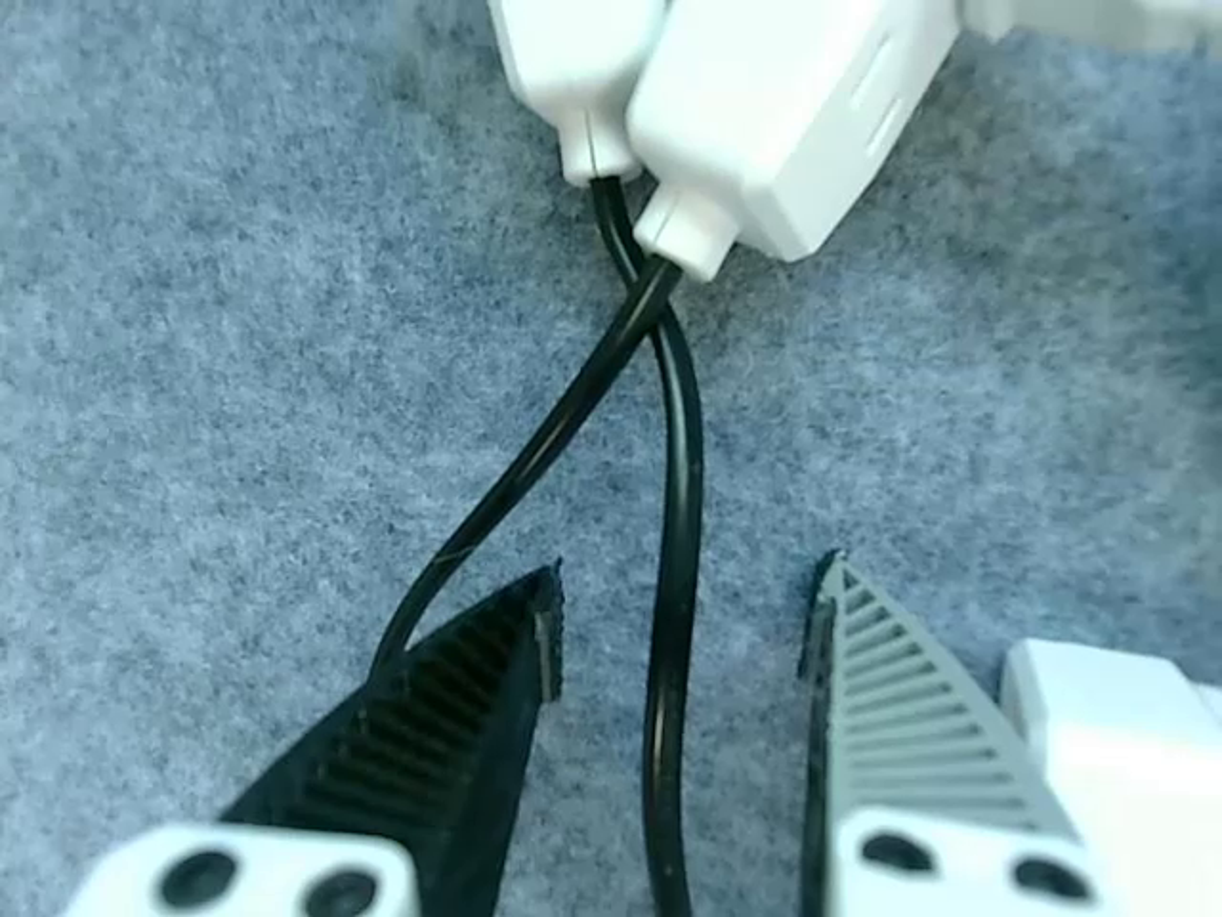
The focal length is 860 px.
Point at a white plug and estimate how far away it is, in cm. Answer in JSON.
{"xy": [770, 109], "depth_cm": 8.2}
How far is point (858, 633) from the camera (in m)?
0.106
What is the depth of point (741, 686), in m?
0.129
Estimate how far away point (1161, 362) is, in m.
0.104
